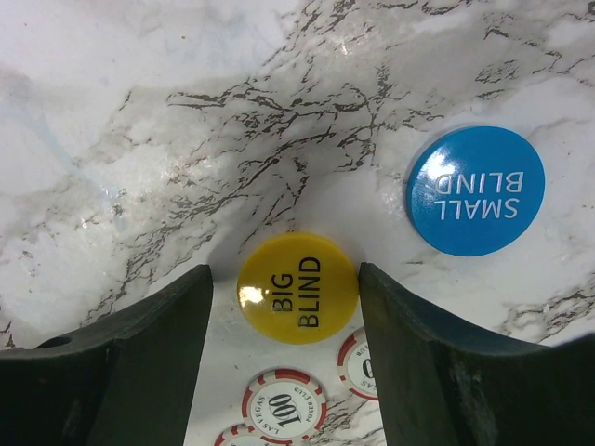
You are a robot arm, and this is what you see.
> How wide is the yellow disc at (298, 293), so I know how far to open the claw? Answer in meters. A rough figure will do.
roughly 0.05 meters
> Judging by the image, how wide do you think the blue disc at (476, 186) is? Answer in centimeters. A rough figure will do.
I'd estimate 5 centimeters.
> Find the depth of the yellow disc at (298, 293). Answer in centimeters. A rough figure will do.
Depth: 15 centimeters.
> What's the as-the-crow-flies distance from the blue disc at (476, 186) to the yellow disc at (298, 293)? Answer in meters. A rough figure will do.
Looks like 0.08 meters.
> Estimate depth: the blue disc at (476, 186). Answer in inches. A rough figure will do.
Roughly 5 inches.
